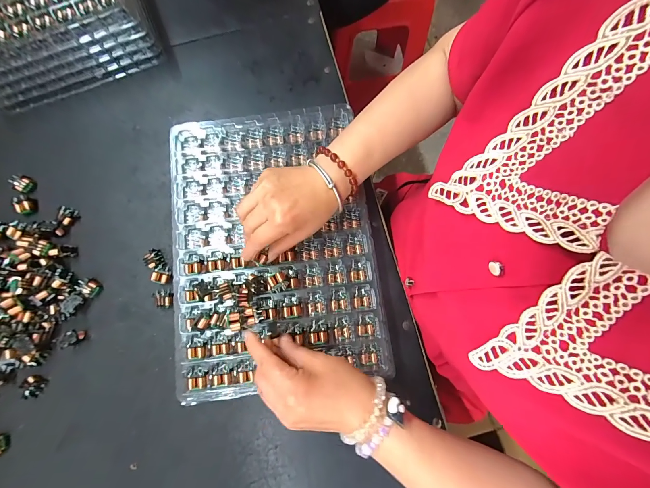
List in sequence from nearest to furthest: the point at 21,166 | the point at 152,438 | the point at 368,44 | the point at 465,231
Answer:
the point at 465,231 < the point at 152,438 < the point at 21,166 < the point at 368,44

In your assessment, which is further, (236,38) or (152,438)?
(236,38)

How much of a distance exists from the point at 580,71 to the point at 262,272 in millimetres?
310

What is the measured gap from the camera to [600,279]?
0.15m

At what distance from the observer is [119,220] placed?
38.3cm

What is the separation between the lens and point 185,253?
34.2cm

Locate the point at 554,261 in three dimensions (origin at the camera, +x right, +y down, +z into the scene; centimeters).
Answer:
(14.2, 1.1, 17.6)

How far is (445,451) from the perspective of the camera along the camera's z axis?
0.23 meters

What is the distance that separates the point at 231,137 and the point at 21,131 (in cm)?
31.6

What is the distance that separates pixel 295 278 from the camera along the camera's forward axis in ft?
1.10

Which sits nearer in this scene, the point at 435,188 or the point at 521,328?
the point at 521,328

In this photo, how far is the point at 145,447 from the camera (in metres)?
0.33

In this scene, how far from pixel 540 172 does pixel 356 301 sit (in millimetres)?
220

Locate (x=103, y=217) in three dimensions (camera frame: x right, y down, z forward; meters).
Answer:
(-0.298, -0.036, 0.384)

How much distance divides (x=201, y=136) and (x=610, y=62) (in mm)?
395

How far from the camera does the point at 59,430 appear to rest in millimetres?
337

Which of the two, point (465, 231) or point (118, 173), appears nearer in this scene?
point (465, 231)

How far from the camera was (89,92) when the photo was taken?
42.4 cm

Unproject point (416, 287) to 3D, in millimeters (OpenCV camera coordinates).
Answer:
(89, 43, 278)

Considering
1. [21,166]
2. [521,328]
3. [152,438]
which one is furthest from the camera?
[21,166]

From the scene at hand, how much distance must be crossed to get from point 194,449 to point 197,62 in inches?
20.31

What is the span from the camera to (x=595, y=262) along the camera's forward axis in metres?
0.15

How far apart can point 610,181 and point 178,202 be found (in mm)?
398
